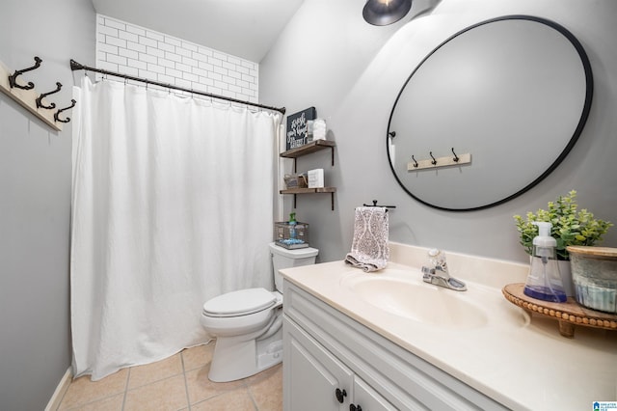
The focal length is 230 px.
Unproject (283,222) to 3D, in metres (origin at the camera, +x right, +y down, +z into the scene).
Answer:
(-0.21, 0.14, 1.99)

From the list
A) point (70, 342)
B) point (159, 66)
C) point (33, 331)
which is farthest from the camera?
point (159, 66)

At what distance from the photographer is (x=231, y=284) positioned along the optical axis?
1.98 meters

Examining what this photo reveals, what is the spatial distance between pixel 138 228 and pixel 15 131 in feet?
2.95

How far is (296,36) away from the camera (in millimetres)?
1961

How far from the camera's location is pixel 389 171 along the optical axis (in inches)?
47.6

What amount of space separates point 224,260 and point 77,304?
2.99 ft

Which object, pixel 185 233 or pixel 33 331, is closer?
pixel 33 331

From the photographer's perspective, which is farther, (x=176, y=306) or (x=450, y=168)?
(x=176, y=306)

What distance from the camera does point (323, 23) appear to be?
1.66 meters

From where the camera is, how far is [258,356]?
5.19ft

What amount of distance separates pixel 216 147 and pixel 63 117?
2.91 feet

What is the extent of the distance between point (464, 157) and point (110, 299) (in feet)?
7.29

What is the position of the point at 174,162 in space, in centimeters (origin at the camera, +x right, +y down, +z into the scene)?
(-104, -33, 180)

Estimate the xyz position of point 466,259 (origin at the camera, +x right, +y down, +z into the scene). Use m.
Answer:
(0.61, 0.21, 0.90)

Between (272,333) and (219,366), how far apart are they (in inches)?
14.5

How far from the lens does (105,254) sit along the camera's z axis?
5.15ft

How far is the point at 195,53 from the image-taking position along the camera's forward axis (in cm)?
230

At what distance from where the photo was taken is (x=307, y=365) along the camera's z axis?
871 millimetres

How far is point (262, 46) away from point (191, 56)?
706 mm

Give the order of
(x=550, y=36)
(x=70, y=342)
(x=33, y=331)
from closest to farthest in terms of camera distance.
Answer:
(x=550, y=36), (x=33, y=331), (x=70, y=342)

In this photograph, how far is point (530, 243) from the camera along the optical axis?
2.21 ft

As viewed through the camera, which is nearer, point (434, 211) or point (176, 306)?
point (434, 211)
